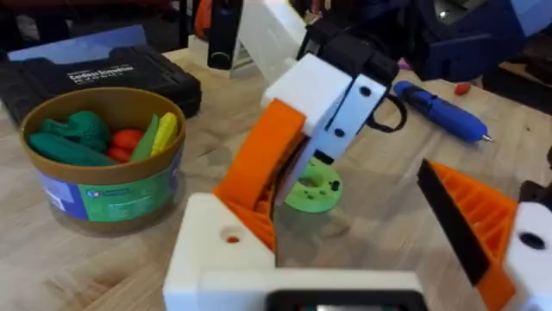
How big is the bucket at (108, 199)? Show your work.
Physical size ~ 15.2 cm
Edge pixels: (102, 88), (102, 231)
Apparent size = 231 - 88 = 143 px
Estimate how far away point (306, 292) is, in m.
0.084
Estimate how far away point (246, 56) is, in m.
0.662
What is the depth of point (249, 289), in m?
0.088
